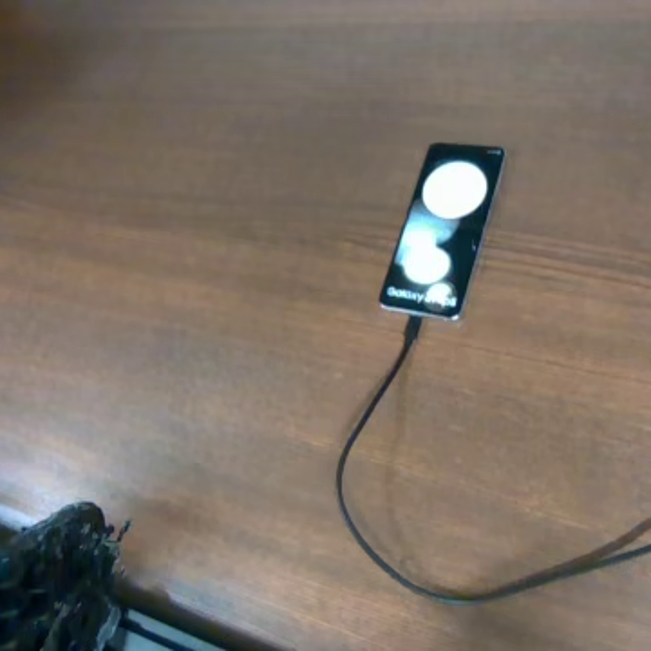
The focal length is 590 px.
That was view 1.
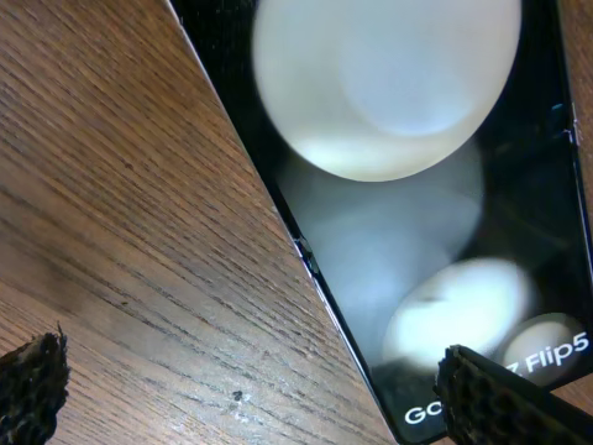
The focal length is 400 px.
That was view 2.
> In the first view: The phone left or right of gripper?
right
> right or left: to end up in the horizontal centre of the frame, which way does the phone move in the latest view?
left
